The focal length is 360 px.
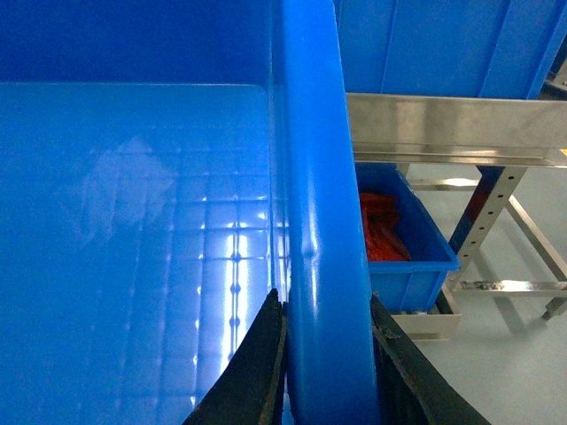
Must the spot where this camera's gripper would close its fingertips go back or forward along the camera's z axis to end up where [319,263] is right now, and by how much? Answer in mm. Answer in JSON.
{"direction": "back", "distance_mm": 24}

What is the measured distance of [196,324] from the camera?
0.22 m

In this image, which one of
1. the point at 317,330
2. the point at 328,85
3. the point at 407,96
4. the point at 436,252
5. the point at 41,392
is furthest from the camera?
the point at 436,252

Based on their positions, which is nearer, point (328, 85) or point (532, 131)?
point (328, 85)

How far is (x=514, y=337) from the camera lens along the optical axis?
1170 millimetres

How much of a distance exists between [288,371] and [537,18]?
21.63 inches

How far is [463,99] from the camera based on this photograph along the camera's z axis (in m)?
0.50

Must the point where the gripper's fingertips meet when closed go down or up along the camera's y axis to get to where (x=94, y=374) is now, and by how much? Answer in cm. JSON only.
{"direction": "down", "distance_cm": 6.6}

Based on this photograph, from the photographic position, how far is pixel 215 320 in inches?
8.73

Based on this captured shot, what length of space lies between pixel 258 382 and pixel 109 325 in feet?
0.60

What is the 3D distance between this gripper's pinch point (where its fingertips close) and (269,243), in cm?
12.8

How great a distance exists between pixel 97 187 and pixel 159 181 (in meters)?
0.04

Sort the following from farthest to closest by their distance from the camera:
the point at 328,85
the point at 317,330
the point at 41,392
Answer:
1. the point at 41,392
2. the point at 328,85
3. the point at 317,330

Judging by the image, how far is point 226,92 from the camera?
28.7 cm

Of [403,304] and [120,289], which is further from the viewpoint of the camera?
[403,304]

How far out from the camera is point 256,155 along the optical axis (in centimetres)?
26.0

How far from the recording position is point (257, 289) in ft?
0.74

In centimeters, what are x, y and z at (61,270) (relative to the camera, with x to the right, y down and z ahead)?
(-15.0, 3.4, 23.1)

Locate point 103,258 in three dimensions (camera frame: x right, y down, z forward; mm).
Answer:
(-124, 26, 234)

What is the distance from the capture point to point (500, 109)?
0.52 m

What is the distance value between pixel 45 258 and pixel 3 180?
6.4 centimetres

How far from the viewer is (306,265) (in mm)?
77

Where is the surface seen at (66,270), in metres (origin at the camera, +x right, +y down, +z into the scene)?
(-0.146, 0.034, 0.231)

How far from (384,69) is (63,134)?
38.2 cm

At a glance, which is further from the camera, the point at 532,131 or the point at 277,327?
the point at 532,131

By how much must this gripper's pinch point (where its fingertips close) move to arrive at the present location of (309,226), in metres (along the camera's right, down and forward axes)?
(-0.005, -0.021, -0.021)
